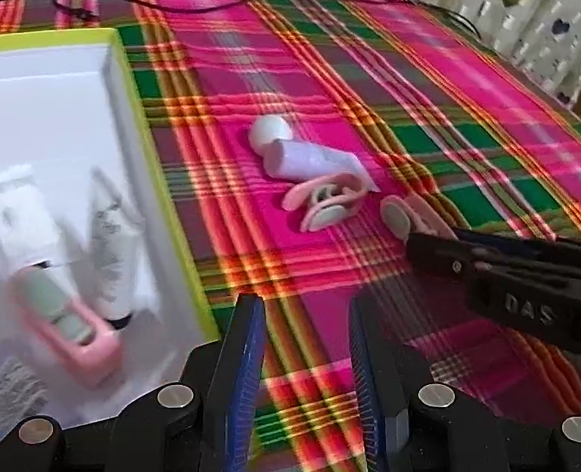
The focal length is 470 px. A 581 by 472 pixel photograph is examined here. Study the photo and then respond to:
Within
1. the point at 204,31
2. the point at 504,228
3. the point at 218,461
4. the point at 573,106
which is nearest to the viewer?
the point at 218,461

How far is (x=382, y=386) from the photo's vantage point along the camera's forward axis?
0.280ft

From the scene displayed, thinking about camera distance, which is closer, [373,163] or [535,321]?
[535,321]

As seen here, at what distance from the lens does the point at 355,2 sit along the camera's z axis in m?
0.562

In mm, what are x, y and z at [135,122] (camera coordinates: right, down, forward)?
(-81, -57, 226)

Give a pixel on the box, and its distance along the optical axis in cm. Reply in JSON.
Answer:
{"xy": [68, 132], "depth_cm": 24.6}

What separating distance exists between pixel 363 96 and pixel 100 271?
0.280 m

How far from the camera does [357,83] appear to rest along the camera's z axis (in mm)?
381

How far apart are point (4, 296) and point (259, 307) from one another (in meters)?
0.122

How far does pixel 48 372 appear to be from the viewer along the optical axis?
15.5cm

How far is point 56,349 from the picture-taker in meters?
0.149

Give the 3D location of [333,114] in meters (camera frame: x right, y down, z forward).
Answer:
(0.032, -0.089, 0.335)

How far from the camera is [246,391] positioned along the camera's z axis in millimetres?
95

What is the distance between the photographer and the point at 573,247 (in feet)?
0.659

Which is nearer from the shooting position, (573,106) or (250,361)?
(250,361)

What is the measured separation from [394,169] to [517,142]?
164mm

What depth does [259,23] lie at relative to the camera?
0.426 metres

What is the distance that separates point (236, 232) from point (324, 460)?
0.118 metres
